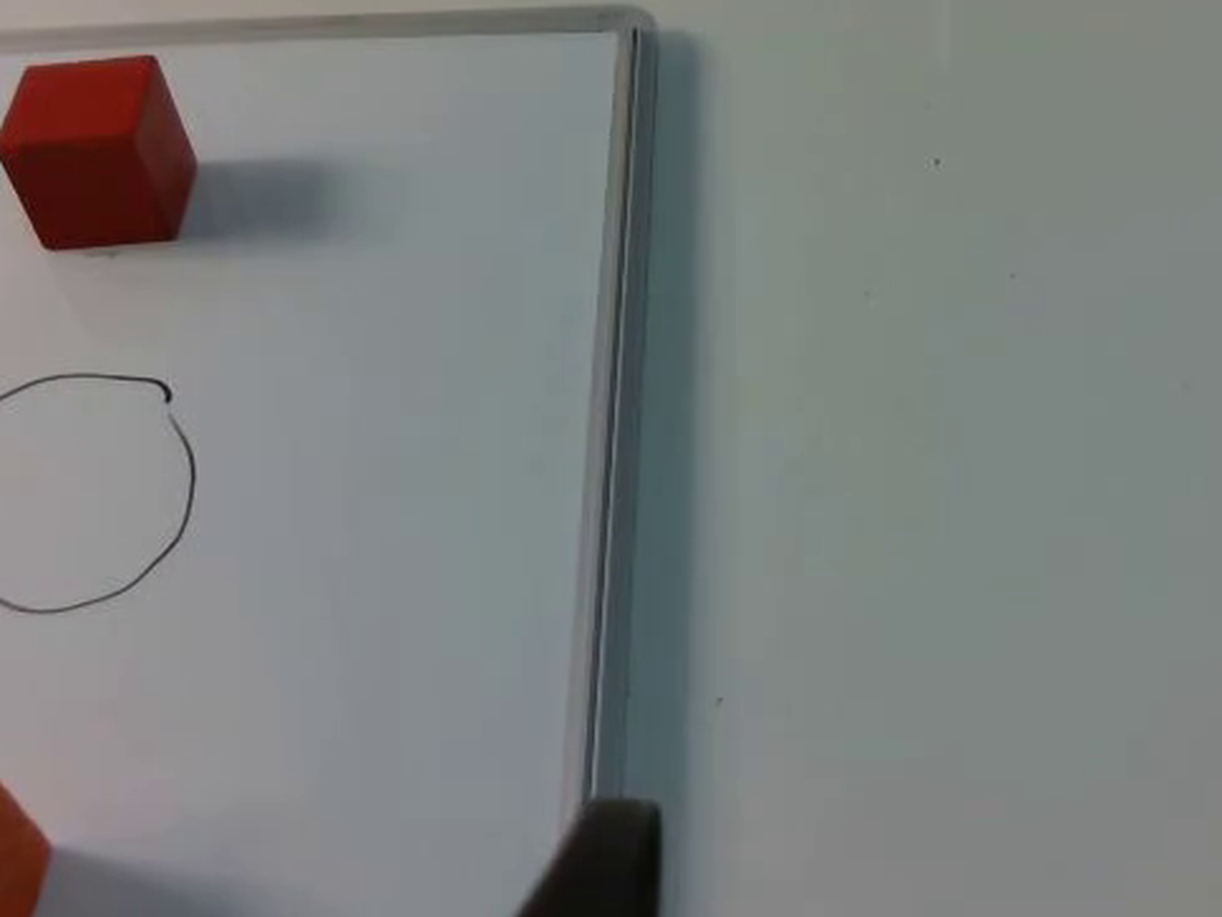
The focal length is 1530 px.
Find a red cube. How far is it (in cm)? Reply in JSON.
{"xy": [94, 142], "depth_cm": 54.5}
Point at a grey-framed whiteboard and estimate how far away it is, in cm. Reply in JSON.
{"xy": [301, 759], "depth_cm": 43.4}
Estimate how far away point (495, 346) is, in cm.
53.5
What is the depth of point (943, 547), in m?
0.474
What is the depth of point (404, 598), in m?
0.468
